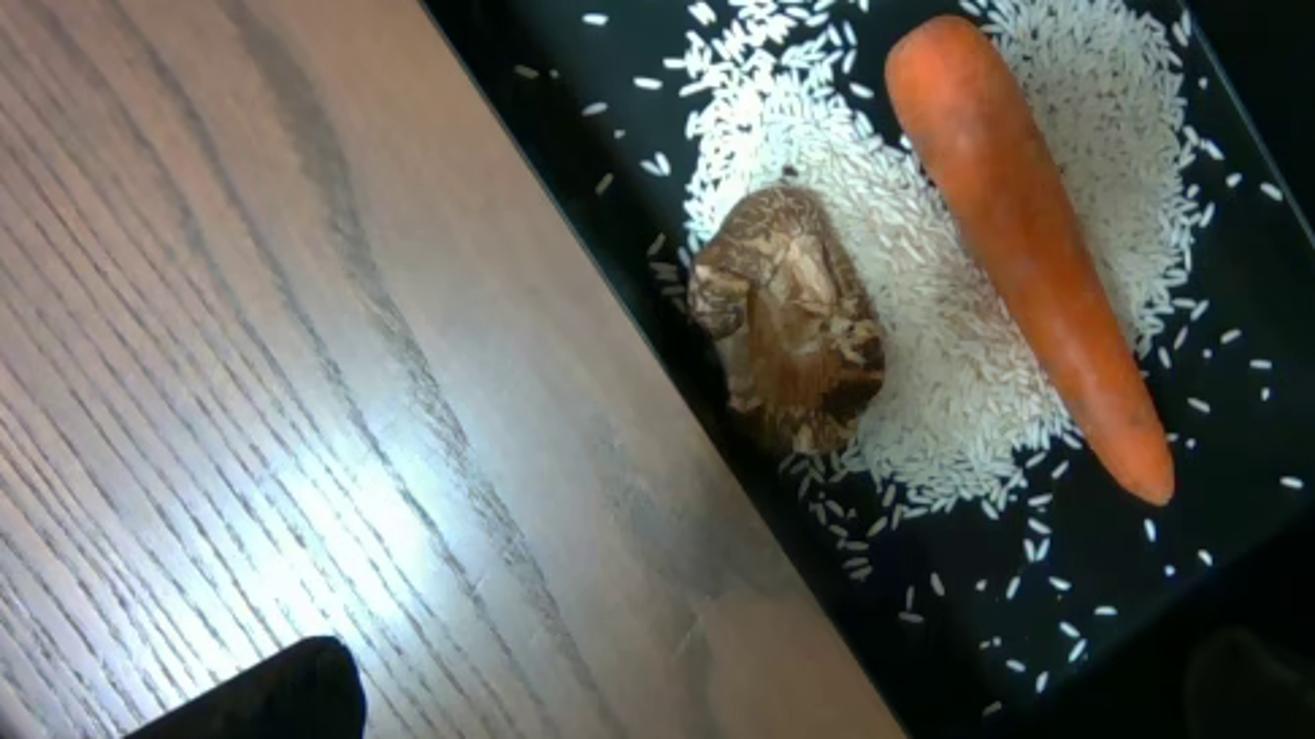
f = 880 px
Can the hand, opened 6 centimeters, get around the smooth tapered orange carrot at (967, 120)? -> yep
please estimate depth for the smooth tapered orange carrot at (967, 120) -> Approximately 21 centimeters.
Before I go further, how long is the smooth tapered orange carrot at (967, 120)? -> around 14 centimeters
